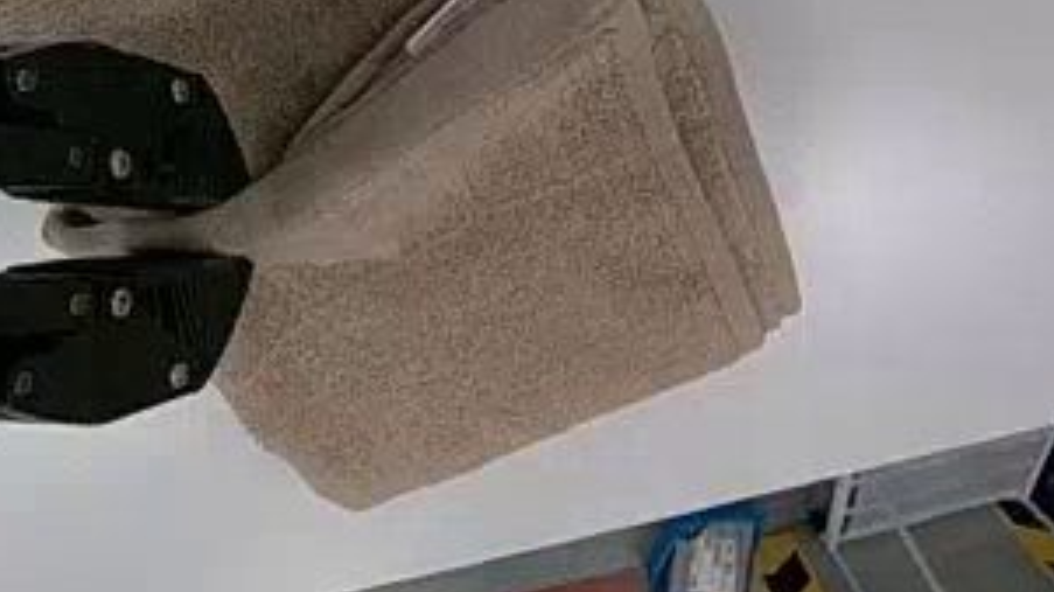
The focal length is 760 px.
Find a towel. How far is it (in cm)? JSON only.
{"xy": [505, 222], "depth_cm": 21.9}
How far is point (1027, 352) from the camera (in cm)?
36.8
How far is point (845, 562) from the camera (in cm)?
192.5
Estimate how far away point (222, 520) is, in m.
0.332
